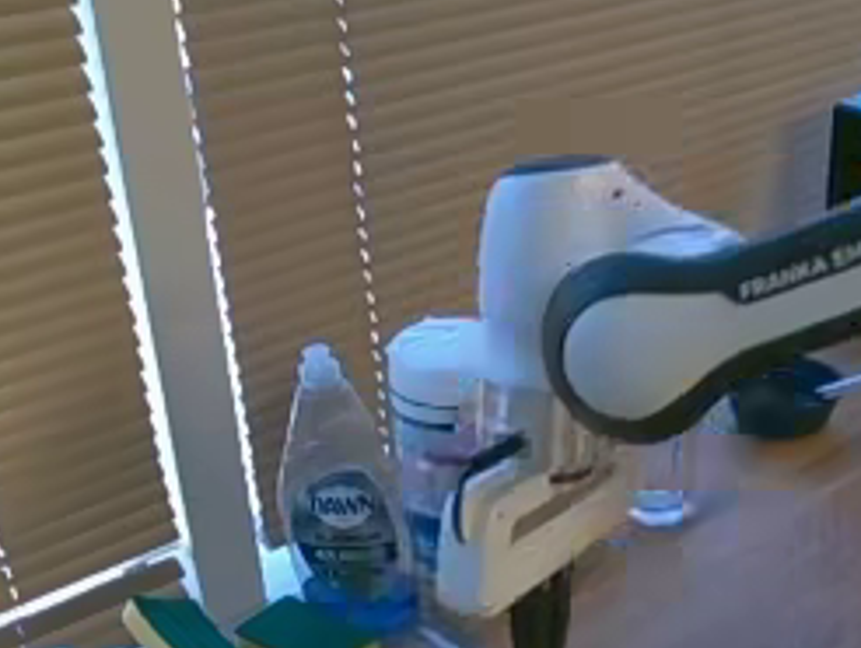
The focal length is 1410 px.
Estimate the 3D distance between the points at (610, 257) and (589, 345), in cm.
11.5
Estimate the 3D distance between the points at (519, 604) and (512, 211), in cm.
25.8
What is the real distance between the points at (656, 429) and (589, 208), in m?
0.150
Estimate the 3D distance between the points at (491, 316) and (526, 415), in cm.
6.2
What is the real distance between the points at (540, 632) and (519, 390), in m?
0.170
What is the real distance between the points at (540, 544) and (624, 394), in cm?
17.9
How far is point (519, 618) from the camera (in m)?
0.920
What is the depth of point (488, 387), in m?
0.852
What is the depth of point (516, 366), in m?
0.834
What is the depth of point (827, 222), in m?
0.684
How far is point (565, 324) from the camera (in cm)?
72.9
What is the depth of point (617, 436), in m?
0.745
